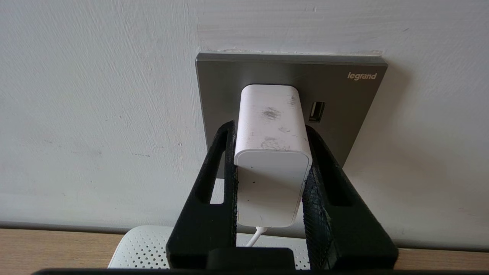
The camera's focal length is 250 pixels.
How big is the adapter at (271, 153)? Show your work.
Real size: about 6.9 cm
Opposite edges: (268, 85), (276, 227)
Size in pixels = sqrt((276 - 268)^2 + (227 - 85)^2) = 142 px
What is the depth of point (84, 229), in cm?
25.6
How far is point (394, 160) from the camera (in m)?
0.162
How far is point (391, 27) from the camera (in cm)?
10.4
